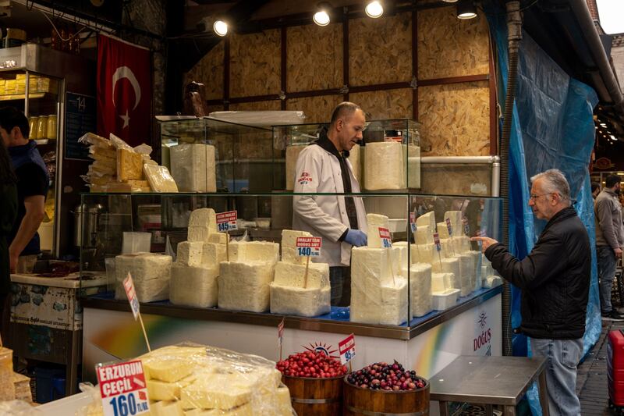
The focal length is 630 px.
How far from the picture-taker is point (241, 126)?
18.8 feet

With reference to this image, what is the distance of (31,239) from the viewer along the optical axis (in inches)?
189

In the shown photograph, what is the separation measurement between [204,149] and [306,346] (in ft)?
7.57

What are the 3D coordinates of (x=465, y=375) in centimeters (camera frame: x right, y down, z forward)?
(79, 86, 326)

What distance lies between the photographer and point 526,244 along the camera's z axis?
5.65 metres

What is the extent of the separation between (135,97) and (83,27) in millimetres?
903

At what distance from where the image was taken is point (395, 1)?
21.0ft

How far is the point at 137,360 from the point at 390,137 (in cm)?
370

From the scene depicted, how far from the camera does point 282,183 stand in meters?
5.67

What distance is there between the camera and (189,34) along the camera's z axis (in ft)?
24.2

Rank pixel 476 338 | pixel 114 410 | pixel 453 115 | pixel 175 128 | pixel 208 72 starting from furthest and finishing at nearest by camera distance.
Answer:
pixel 208 72 → pixel 453 115 → pixel 175 128 → pixel 476 338 → pixel 114 410

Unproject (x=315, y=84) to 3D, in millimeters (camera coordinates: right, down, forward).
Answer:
(38, -1341, 6859)

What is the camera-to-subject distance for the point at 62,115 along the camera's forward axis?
255 inches

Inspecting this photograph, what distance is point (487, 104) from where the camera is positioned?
237 inches

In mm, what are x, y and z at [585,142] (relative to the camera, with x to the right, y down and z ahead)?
(3411, -818, 7867)

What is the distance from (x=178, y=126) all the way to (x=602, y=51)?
4.91 meters

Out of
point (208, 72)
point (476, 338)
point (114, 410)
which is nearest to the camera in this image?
point (114, 410)

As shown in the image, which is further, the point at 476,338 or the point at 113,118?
the point at 113,118

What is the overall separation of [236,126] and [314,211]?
2475mm

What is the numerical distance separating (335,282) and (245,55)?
4626mm

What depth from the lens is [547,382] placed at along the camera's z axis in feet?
13.3

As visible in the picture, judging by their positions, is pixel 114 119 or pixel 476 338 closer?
pixel 476 338

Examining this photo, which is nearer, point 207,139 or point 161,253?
point 161,253
